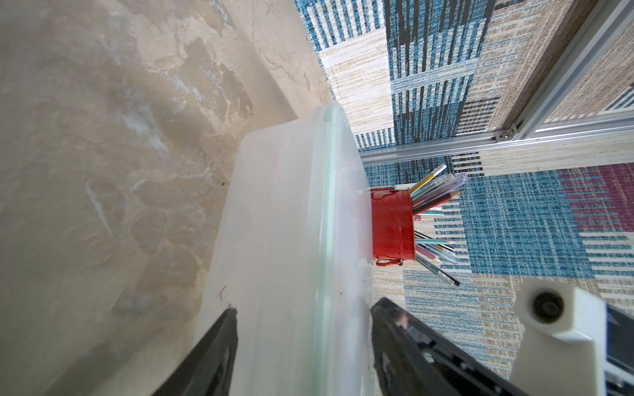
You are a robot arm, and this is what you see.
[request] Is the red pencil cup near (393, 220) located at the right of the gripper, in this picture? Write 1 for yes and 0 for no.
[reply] 1
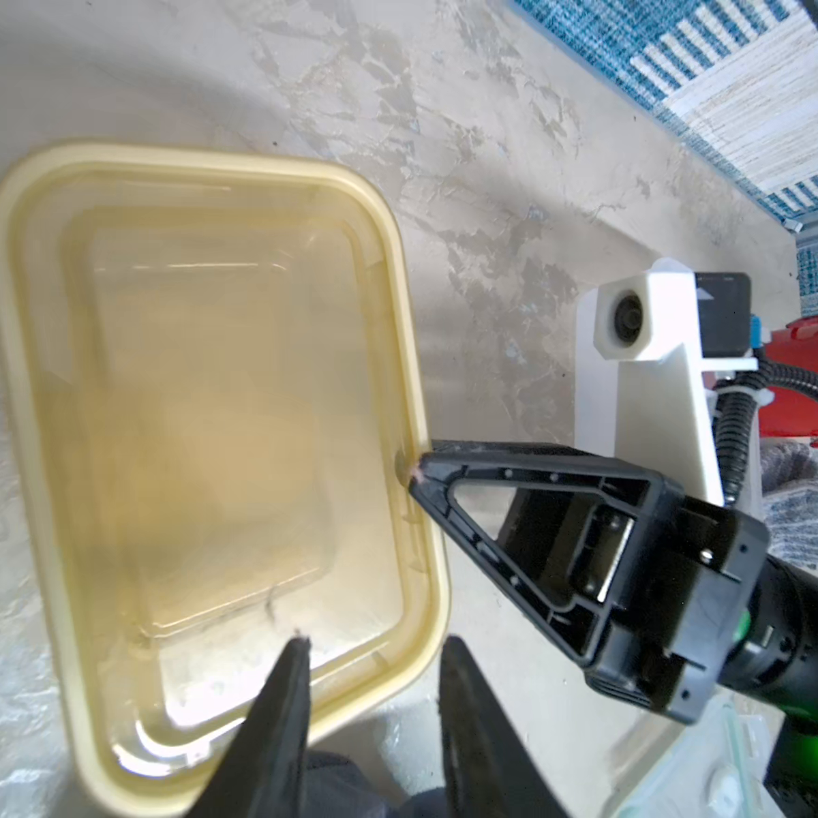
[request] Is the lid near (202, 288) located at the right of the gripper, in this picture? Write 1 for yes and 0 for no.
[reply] 0
